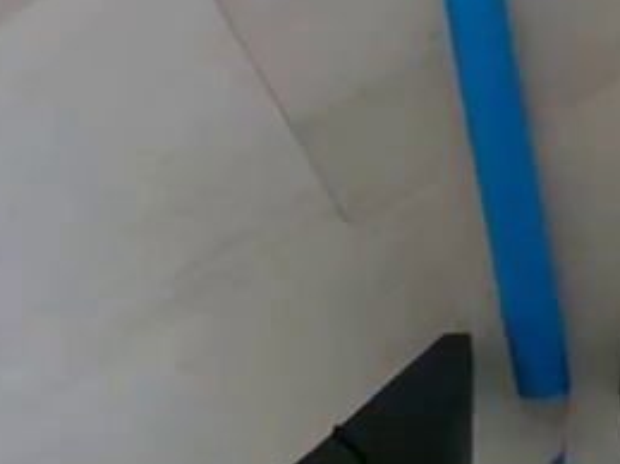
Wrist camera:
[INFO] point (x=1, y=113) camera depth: 113 mm
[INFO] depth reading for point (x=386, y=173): 102 mm
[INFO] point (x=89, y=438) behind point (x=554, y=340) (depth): 21 mm
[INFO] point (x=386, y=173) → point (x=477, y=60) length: 19 mm
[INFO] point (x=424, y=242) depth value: 102 mm
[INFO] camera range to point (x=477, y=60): 94 mm
